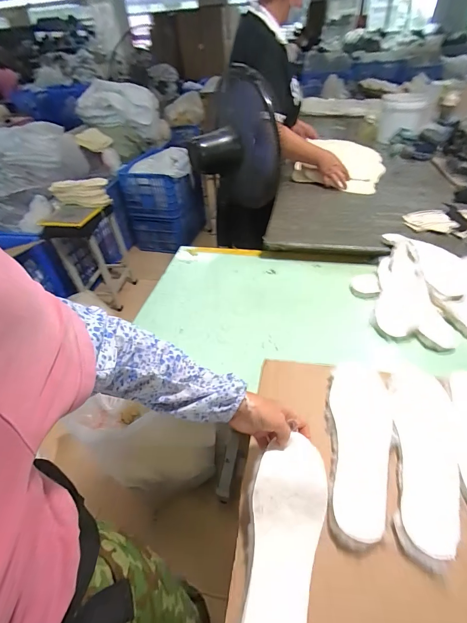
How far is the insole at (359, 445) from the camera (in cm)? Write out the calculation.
Opposite edges: (357, 364), (363, 548)
Real size ≈ 29.5 cm
Apparent size = √((363 - 357)² + (548 - 364)²) = 184 px
Focal length ≈ 300 px
Distance = focal length × real size / apparent size = 300 × 29.5 / 184 = 48.1 cm
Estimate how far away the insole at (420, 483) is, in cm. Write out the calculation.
Opposite edges: (422, 371), (429, 569)
Real size ≈ 30.0 cm
Apparent size = √((429 - 422)² + (569 - 371)²) = 198 px
Distance = focal length × real size / apparent size = 300 × 30.0 / 198 = 45.5 cm
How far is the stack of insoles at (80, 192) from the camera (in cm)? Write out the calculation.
Opposite edges: (49, 191), (107, 185)
Real size ≈ 31.4 cm
Apparent size = √((107 - 49)² + (191 - 185)²) = 58 px
Distance = focal length × real size / apparent size = 300 × 31.4 / 58 = 162.4 cm
